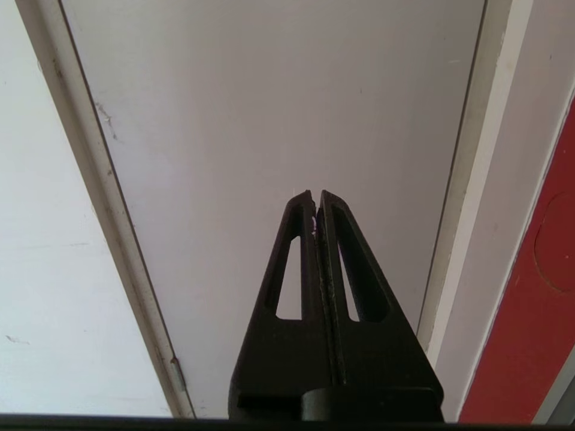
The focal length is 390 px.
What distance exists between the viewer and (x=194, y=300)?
71.6 cm

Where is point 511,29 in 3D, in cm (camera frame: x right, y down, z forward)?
(27.5, -23.0, 48.8)

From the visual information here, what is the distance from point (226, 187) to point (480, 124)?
380 mm

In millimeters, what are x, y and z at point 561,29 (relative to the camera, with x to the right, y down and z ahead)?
(325, -221, 472)

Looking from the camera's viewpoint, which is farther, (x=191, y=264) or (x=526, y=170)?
(x=191, y=264)

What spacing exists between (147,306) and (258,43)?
49.7 cm

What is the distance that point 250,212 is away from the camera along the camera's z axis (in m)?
0.626

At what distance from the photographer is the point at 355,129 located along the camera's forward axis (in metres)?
0.563

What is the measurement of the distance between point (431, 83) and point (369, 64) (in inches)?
3.61

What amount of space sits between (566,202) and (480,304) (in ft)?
0.842

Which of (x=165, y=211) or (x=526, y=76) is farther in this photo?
(x=165, y=211)

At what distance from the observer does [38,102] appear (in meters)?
0.487

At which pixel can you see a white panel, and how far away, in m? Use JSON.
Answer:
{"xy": [268, 120], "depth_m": 0.548}

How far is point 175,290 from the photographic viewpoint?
2.292 feet

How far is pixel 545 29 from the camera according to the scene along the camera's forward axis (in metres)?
0.472

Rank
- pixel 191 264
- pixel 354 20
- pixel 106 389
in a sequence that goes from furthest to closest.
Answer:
pixel 106 389, pixel 191 264, pixel 354 20

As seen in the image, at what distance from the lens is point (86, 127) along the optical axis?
1.755 feet

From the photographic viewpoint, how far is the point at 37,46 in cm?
45.8
